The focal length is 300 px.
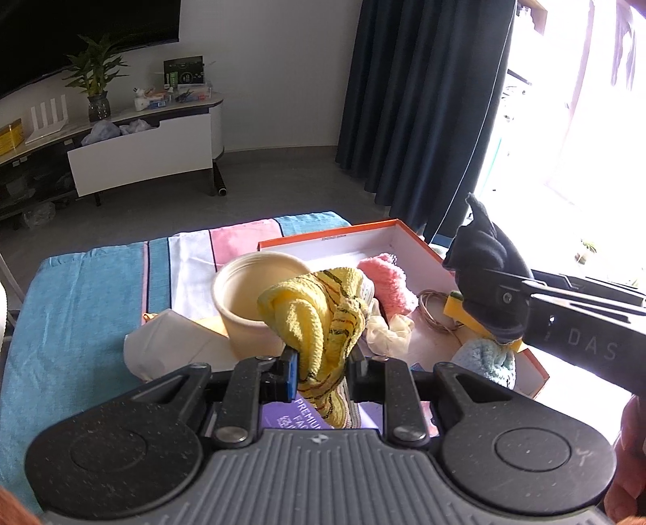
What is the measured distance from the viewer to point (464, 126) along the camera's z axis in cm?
79.7

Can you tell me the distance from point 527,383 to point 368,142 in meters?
1.31

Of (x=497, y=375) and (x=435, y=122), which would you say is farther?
(x=435, y=122)

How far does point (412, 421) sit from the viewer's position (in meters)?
0.06

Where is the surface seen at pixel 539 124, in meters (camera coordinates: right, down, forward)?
(1.486, -1.046, 1.473)

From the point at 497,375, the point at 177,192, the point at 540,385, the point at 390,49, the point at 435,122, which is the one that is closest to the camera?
the point at 497,375

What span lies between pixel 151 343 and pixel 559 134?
270.4 centimetres

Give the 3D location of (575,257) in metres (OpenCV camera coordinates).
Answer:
(1.525, -0.114, 1.349)

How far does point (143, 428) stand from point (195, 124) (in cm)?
113.7

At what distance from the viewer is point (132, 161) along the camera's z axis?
90.7 centimetres

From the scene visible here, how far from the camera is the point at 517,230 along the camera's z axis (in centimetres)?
143.9

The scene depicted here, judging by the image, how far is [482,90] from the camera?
68.7 centimetres

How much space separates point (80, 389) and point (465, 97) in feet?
3.70

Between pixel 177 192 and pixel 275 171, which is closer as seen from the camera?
pixel 177 192

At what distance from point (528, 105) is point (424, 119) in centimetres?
111.4

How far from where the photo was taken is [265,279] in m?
0.28

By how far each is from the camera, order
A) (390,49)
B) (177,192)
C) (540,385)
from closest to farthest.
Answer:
1. (540,385)
2. (390,49)
3. (177,192)

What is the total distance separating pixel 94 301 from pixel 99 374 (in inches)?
4.79

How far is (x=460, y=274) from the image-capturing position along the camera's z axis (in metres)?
0.16

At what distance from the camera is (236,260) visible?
258mm

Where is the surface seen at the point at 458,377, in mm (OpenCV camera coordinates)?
(42, 31, 83)

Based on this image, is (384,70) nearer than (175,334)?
No

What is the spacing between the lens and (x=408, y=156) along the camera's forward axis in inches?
41.83
